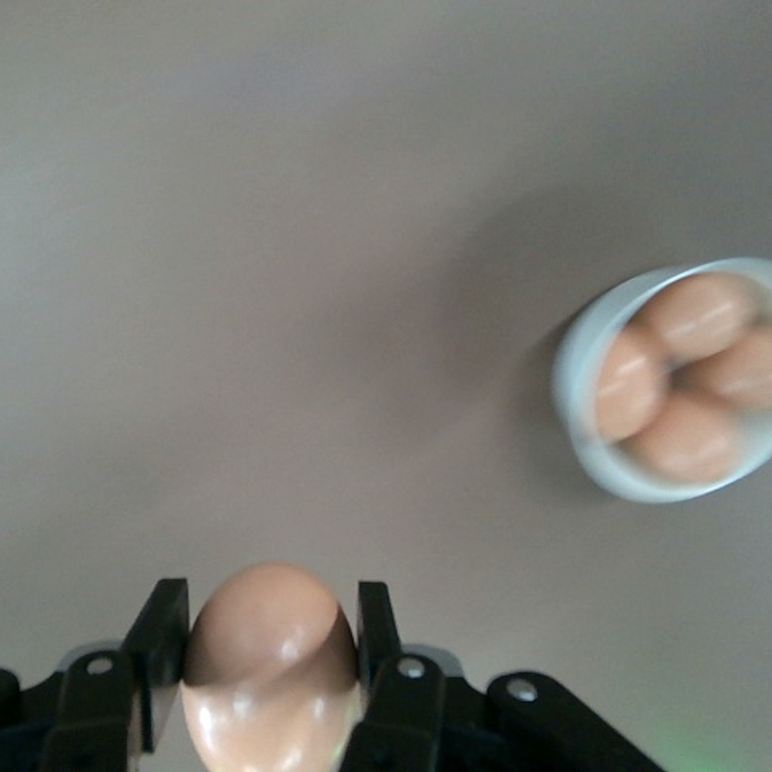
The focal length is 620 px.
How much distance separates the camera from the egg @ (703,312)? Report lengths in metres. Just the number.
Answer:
0.277
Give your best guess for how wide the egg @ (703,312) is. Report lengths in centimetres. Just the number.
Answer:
3.7
